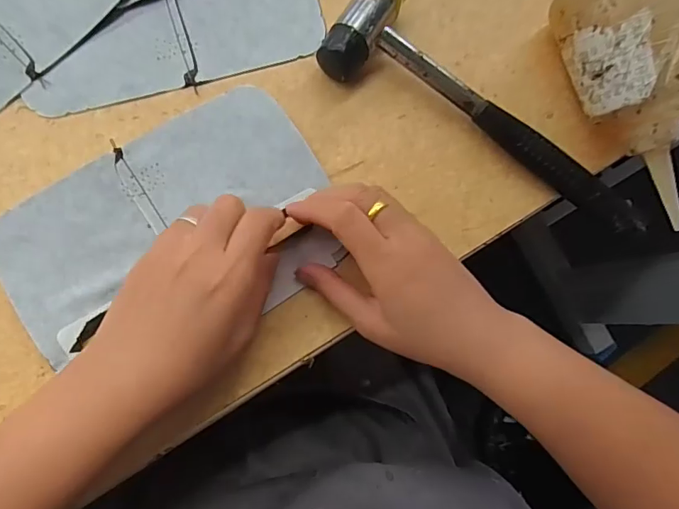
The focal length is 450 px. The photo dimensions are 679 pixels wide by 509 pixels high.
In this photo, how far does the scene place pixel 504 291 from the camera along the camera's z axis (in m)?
1.169

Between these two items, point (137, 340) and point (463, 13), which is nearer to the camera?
point (137, 340)

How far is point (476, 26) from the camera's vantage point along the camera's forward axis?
0.334 meters

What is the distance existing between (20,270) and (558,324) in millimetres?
1075

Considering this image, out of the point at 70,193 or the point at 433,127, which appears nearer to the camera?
the point at 70,193

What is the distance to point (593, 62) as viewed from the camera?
0.984 feet

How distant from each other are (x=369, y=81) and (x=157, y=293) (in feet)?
0.650

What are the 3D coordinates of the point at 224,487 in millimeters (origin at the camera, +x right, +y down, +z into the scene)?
(-77, 156, 286)

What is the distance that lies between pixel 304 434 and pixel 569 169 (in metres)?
0.271

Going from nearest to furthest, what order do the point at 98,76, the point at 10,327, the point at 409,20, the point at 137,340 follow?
the point at 137,340, the point at 10,327, the point at 98,76, the point at 409,20

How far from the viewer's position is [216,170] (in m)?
0.283

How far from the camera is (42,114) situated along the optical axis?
0.879 feet

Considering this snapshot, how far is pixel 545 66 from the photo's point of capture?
33.8 cm

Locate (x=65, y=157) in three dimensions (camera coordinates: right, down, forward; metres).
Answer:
(-0.167, -0.059, 0.267)

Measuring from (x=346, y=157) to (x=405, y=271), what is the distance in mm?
99

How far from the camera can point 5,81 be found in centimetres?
26.4

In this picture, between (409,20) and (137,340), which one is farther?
(409,20)

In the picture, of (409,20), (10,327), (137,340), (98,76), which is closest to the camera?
(137,340)

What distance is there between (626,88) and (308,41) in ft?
0.639

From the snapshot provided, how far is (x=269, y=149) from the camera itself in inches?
11.52

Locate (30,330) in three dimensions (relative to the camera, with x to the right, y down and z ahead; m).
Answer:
(-0.177, 0.044, 0.241)

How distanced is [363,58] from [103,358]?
0.764 ft

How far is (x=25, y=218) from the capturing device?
256 mm
